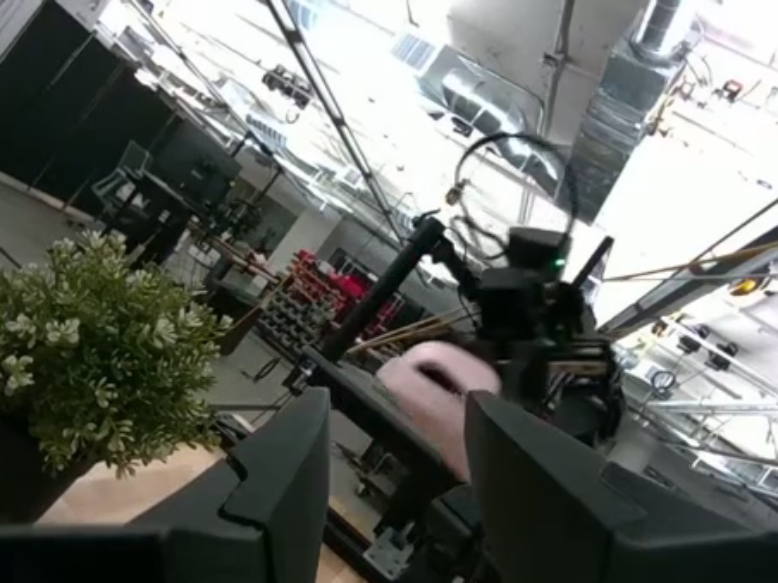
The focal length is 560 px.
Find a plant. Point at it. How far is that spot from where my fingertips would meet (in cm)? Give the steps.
Where the fingertips would meet: at (400, 412), depth ≈ 11.0 cm
Plant: at (78, 336), depth ≈ 35.3 cm
Ahead = object depth − fingertip depth = 35.3 − 11.0 = 24.3 cm
Right of the fingertips ≈ -18.2 cm
Down from the fingertips ≈ -0.6 cm
Distance = √(ahead² + right² + down²) = √(24.3² + (-18.2)² + (-0.6)²) = 30.4 cm
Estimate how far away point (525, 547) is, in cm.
7.8
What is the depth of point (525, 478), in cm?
7.7
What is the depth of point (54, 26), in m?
3.846
